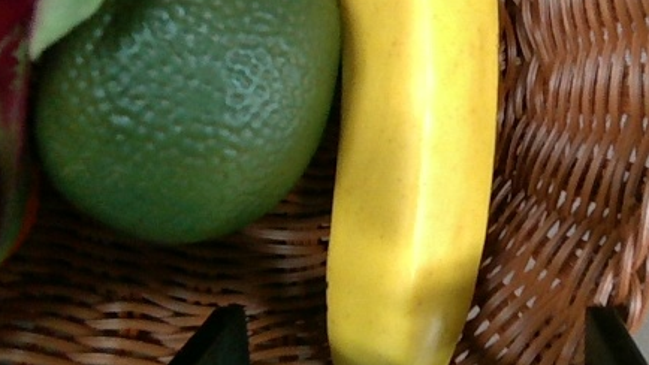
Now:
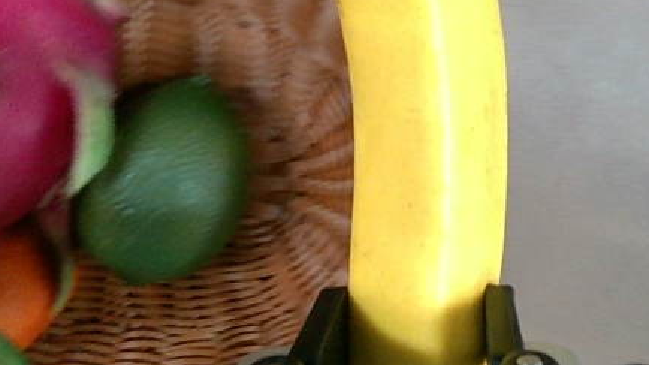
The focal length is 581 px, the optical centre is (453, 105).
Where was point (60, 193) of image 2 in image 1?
[14, 55]
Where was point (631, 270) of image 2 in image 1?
out of view
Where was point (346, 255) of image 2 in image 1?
hidden
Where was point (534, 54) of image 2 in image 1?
out of view
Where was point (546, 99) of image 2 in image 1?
out of view
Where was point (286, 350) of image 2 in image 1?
on the gripper
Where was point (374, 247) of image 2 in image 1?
moved
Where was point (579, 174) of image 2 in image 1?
out of view
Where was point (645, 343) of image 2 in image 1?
out of view
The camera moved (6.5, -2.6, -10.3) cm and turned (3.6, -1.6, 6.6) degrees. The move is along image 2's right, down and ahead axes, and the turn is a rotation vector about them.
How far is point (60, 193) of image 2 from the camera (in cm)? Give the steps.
In image 1: (14, 55)
Lens distortion: too large to triangulate
Estimated depth ≈ 22.4 cm
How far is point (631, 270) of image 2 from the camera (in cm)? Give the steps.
In image 1: out of view, so can't triangulate
Estimated depth ≈ 33.0 cm
